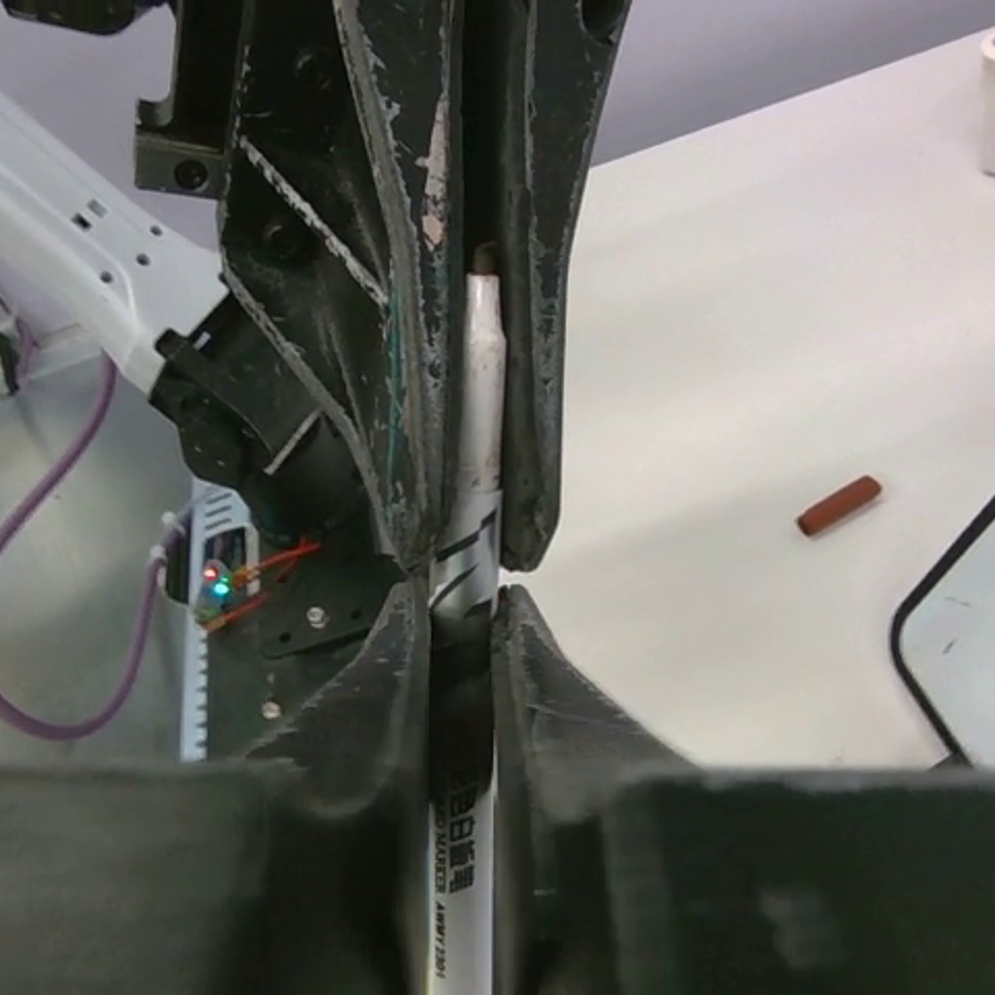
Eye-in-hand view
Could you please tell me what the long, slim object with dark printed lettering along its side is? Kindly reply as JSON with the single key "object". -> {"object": "marker pen"}
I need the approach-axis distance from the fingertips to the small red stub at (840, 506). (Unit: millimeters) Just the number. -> 188
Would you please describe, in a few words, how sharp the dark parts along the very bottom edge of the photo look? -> Blurry and out of focus.
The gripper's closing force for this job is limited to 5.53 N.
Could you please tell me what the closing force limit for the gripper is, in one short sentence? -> The gripper's closing force limit is 5.53 N.
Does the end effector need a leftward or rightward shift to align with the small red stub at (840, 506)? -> right
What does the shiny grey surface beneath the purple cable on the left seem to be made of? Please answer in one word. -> Metal
